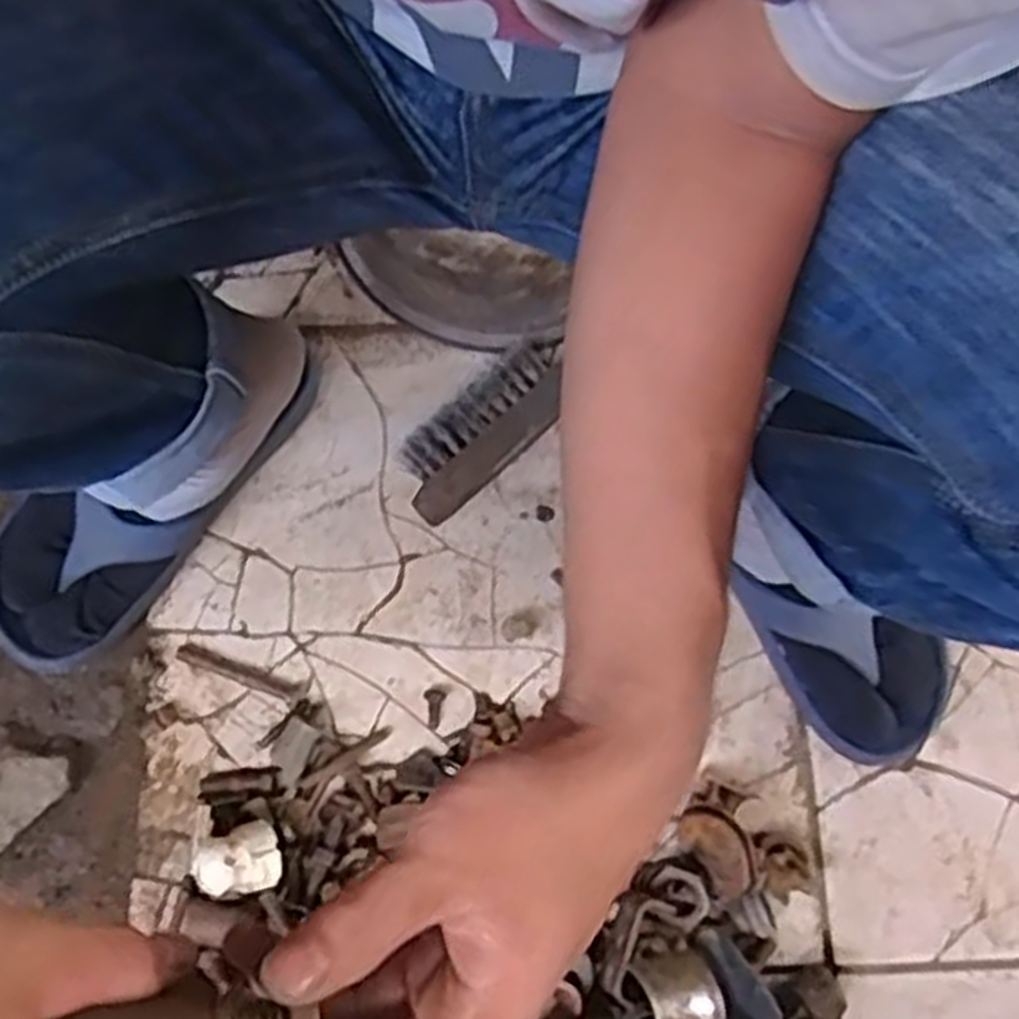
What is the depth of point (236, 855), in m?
0.575
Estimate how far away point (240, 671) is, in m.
0.661
